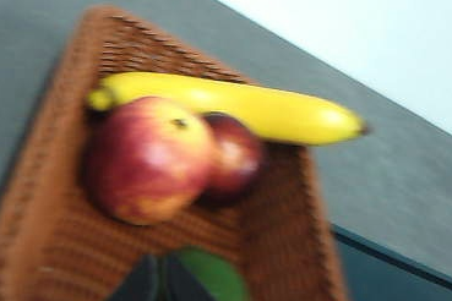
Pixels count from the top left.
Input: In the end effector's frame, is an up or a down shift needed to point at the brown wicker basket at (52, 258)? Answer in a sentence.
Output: To aim directly at the brown wicker basket at (52, 258), the end effector must shift, in its own frame, down.
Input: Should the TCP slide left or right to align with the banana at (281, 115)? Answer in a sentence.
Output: In the photo, the banana at (281, 115) is found to the right of the gripper.
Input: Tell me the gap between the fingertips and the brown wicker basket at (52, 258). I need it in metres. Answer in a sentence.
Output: The brown wicker basket at (52, 258) sits 0.179 m from the gripper's fingertips.
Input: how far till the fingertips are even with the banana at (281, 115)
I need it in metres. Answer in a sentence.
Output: Only counting the approach direction, the banana at (281, 115) is forward of the fingertip plane by 0.266 m.
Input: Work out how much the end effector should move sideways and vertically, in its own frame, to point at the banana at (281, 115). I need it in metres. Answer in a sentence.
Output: Aligning the claw with the banana at (281, 115) in the gripper's own frame takes 0.083 m to the right and 0.051 m down.
